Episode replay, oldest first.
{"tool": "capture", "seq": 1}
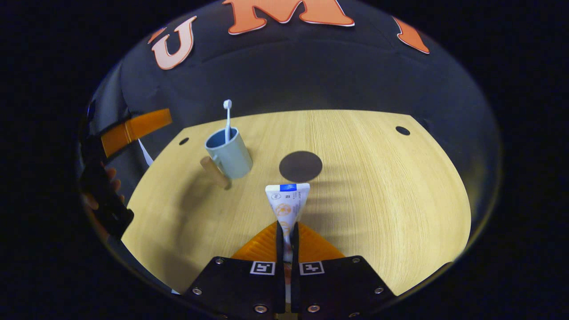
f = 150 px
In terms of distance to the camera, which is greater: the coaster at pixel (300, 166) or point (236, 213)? the coaster at pixel (300, 166)
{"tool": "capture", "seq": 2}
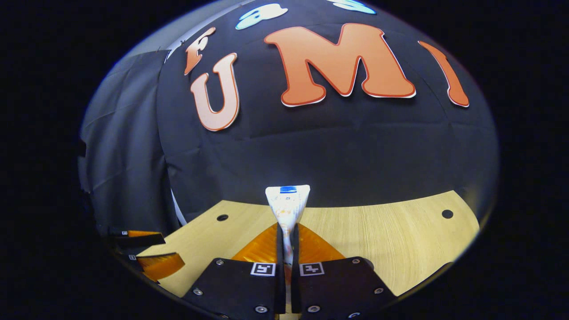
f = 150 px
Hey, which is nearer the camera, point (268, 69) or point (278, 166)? point (268, 69)
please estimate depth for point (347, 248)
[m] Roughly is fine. 0.29m
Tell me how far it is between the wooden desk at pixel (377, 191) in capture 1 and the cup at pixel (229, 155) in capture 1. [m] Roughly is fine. 0.31m
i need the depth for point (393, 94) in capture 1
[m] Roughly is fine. 0.35m
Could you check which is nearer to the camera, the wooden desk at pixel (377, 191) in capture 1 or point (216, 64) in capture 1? the wooden desk at pixel (377, 191) in capture 1
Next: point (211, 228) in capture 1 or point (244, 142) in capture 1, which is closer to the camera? point (211, 228) in capture 1
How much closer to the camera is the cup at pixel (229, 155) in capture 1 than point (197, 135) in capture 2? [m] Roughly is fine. 0.33m
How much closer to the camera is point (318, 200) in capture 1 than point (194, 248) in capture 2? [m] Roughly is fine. 0.09m
